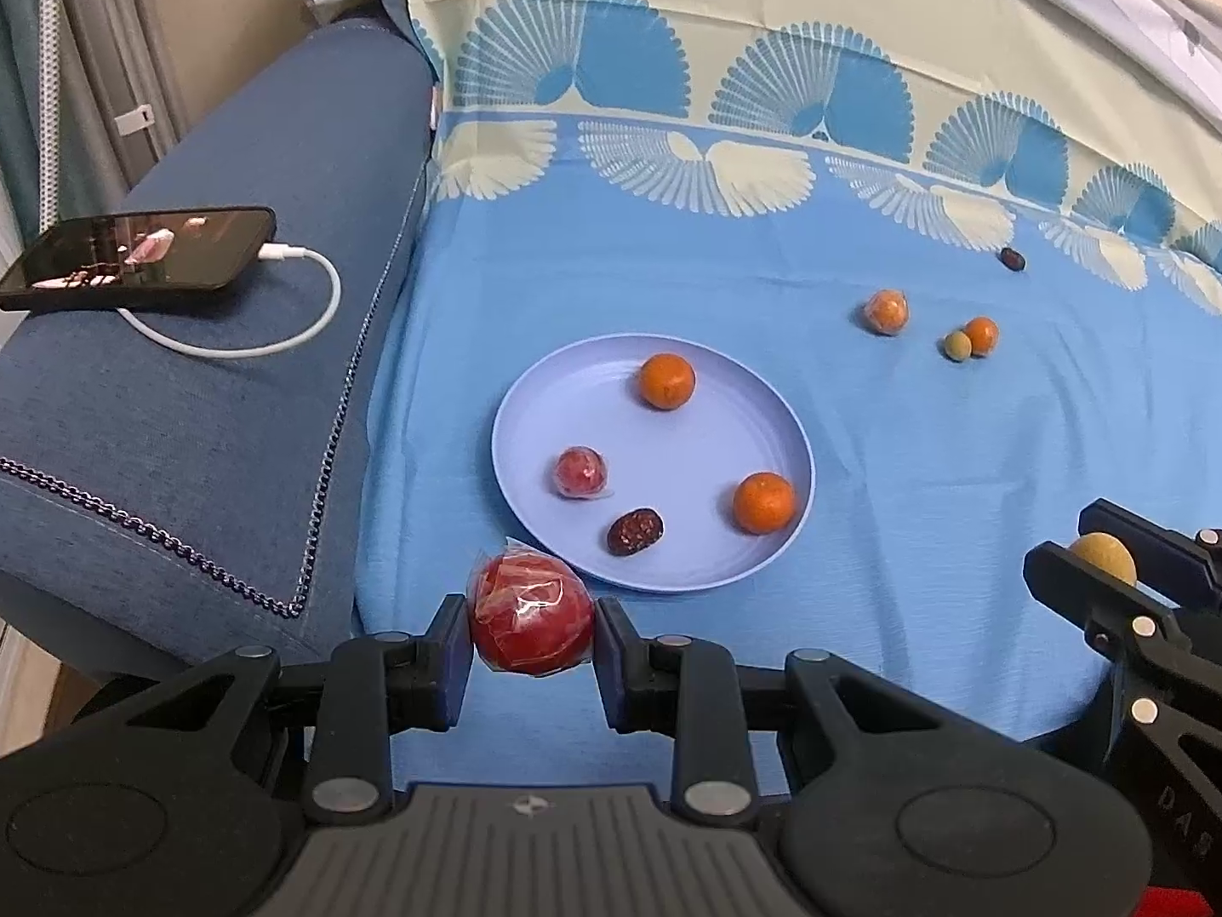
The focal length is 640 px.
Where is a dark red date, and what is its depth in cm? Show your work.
Pixel: (631, 532)
Edges: (607, 545), (661, 518)
Apparent span = sqrt((661 - 607)^2 + (545 - 518)^2) = 60 px
Actual span: about 3.4 cm
Distance from the camera = focal length * actual span / apparent span = 640 * 3.4 / 60 = 36.3 cm
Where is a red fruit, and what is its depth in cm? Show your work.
Pixel: (579, 470)
Edges: (554, 472), (606, 472)
Apparent span = 606 - 554 = 52 px
Actual span: about 3.0 cm
Distance from the camera = focal length * actual span / apparent span = 640 * 3.0 / 52 = 36.9 cm
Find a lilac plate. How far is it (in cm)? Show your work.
Pixel: (679, 462)
Edges: (495, 424), (811, 503)
Apparent span = sqrt((811 - 495)^2 + (503 - 424)^2) = 326 px
Actual span: about 19.9 cm
Distance from the camera = focal length * actual span / apparent span = 640 * 19.9 / 326 = 39.1 cm
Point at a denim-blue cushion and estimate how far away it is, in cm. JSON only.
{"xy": [139, 490], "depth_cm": 21.7}
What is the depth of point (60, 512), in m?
0.194
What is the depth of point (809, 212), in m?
0.593
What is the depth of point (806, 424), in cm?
41.9
